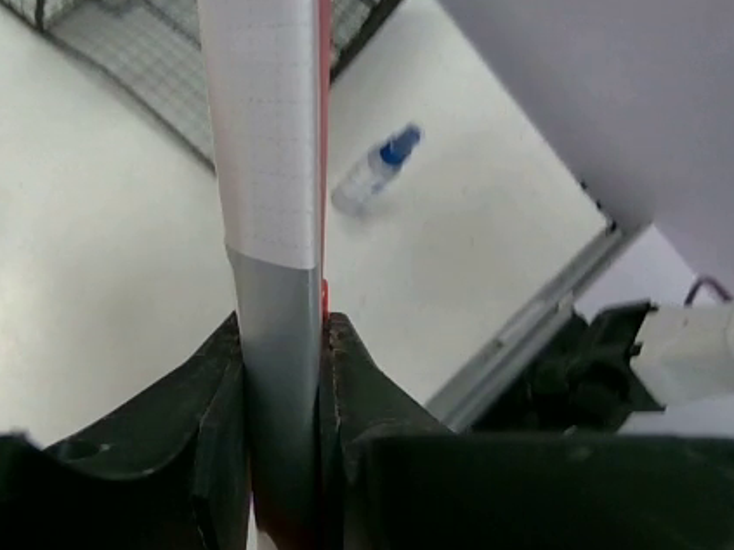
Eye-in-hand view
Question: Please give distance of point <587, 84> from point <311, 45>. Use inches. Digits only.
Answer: 30.3

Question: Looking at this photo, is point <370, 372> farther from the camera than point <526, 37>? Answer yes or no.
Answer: no

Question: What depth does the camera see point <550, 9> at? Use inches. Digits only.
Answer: 30.2

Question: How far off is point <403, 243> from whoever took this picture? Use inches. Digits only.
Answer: 26.0

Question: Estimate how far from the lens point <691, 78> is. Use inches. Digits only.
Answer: 28.0

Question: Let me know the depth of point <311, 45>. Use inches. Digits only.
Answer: 3.3

